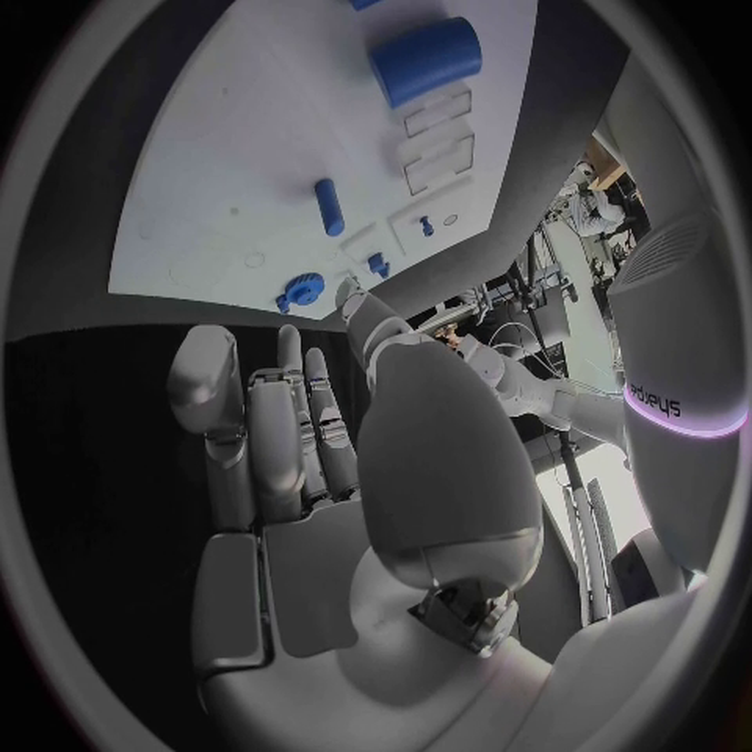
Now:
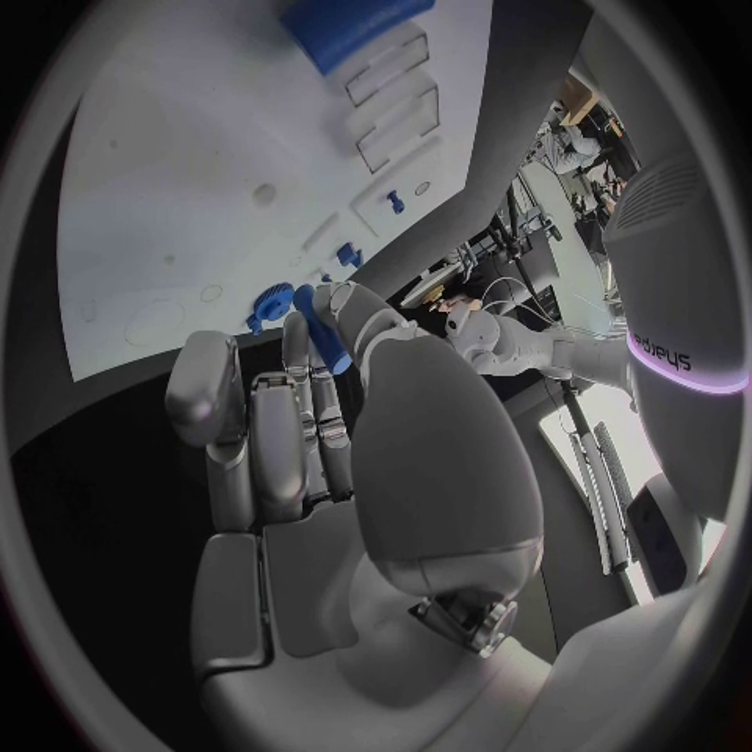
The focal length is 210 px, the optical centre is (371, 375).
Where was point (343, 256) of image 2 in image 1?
[373, 263]
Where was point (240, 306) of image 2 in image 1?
[274, 283]
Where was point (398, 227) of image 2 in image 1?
[425, 251]
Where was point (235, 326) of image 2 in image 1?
[266, 302]
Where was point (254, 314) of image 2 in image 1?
[285, 294]
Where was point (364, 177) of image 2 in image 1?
[404, 198]
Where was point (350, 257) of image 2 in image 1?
[378, 266]
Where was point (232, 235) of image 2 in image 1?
[287, 214]
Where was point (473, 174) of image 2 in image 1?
[497, 218]
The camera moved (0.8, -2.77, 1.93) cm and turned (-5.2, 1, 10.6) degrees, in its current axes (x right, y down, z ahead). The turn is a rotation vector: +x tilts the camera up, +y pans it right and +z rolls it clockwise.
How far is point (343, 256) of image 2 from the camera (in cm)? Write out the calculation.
In image 1: (373, 263)
Lens distortion: too large to triangulate
Depth: about 25.0 cm
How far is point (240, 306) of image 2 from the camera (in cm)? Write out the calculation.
In image 1: (274, 283)
Lens distortion: too large to triangulate
Depth: about 22.3 cm
